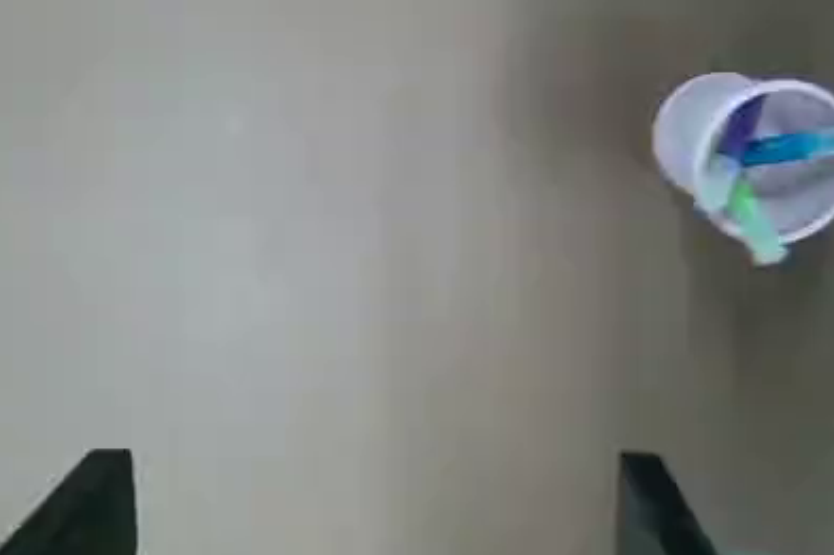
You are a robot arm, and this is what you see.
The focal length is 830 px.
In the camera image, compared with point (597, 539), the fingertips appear higher.
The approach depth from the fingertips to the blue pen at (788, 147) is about 0.311 metres.
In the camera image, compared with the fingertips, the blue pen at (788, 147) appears higher.
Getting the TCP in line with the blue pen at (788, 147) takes 0.204 metres right and 0.039 metres up.
